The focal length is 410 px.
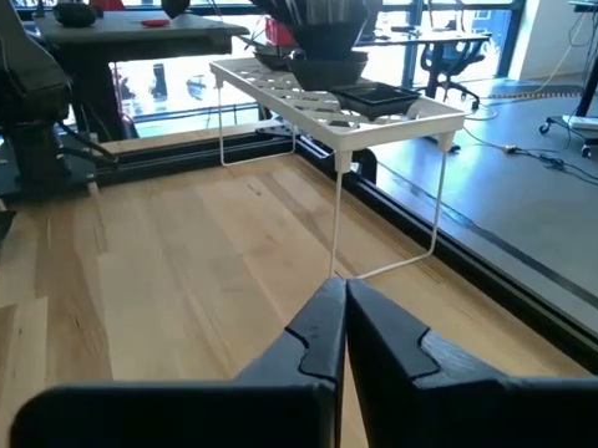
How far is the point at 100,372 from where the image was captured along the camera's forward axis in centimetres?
30.0

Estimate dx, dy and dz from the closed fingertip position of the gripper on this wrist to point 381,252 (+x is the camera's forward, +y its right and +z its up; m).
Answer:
(0.327, 0.076, -0.012)

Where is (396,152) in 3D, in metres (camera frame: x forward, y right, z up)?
(3.052, 0.745, 0.543)

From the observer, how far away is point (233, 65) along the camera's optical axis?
54.0 centimetres

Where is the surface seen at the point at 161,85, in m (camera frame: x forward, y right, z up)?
(3.338, -1.129, 1.140)

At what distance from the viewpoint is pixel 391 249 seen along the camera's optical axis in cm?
44.0

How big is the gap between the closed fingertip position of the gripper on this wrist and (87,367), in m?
0.274

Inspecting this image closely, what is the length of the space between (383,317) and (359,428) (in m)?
0.217

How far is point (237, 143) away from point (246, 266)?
31.8 cm

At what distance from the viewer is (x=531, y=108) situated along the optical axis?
3.933 m

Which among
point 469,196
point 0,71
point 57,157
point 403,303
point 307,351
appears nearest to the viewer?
point 307,351

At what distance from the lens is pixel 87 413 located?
3.5cm

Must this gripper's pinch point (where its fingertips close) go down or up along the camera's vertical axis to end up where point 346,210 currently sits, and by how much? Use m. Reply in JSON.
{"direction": "up", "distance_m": 0.035}

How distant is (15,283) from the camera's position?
388mm

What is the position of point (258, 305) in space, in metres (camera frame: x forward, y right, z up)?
(0.364, -0.036, -0.073)

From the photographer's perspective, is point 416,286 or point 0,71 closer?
point 416,286

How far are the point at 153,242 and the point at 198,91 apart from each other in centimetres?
325.8

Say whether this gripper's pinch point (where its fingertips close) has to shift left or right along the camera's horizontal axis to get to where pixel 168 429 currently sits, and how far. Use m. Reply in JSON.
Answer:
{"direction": "left", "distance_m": 0.025}

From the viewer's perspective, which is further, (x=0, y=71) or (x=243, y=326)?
(x=0, y=71)

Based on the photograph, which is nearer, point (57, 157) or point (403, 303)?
point (403, 303)

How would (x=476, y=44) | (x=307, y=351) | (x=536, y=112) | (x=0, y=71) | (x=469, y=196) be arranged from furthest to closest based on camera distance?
(x=536, y=112), (x=476, y=44), (x=469, y=196), (x=0, y=71), (x=307, y=351)

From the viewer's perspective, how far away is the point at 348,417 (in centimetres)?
26.8

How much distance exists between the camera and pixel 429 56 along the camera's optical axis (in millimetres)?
3498

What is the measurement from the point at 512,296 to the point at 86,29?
3.371 feet

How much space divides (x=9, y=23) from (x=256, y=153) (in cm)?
34.5

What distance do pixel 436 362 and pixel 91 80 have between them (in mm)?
1063

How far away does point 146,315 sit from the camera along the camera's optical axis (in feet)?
1.153
